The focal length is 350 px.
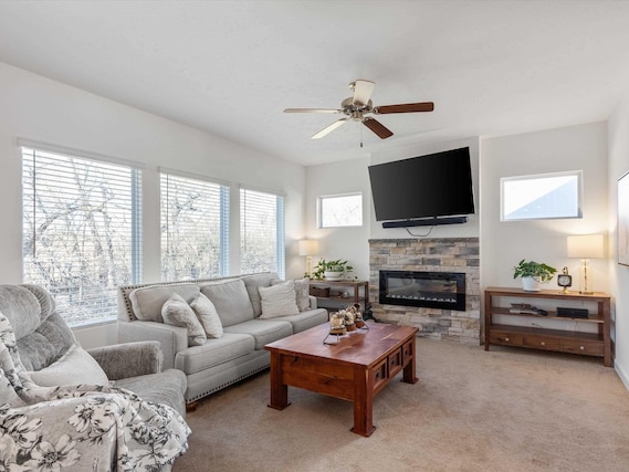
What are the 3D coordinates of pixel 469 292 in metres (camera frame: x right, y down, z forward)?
(2.00, 0.72, 4.37)

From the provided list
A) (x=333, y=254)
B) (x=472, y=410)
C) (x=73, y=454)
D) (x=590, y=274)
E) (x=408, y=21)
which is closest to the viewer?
(x=73, y=454)

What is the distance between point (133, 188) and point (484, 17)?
3.37m

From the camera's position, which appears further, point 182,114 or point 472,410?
point 182,114

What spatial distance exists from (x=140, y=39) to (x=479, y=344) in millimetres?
4611

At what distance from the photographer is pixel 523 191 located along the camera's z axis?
4317 millimetres

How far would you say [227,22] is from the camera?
85.1 inches

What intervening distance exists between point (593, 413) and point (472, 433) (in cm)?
102

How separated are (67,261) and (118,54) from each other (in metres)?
1.78

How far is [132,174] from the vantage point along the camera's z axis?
360cm

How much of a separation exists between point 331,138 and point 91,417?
3.91 metres

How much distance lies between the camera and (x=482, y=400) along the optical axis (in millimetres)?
2708

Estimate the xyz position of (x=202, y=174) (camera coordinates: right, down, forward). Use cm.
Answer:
(-134, -75, 427)

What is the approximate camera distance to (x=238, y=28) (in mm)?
2211

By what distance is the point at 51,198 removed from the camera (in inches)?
119

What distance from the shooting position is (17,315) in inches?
67.6

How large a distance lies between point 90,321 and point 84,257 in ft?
1.90

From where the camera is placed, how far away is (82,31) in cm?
230

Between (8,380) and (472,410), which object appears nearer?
(8,380)

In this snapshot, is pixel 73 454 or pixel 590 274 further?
pixel 590 274

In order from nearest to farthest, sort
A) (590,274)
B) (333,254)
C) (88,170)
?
(88,170) < (590,274) < (333,254)

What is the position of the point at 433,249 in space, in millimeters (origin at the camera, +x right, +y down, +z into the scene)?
(1633, 180, 4642)

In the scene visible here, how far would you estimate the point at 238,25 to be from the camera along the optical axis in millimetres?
2189
